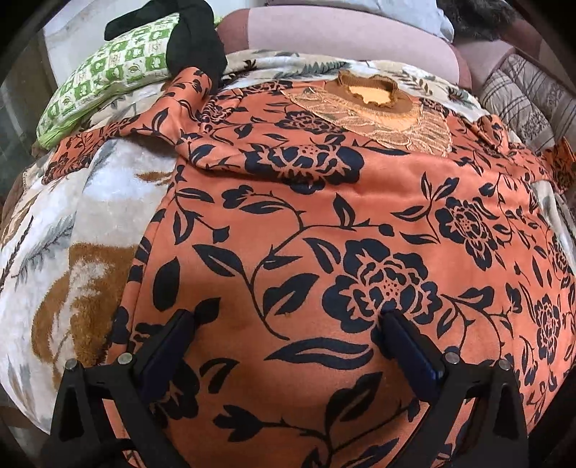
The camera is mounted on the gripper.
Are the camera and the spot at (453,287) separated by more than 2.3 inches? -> yes
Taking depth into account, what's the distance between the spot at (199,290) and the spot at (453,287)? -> 5.9 inches
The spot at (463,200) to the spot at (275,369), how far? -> 7.7 inches
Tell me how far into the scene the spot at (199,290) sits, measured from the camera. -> 4.5 inches
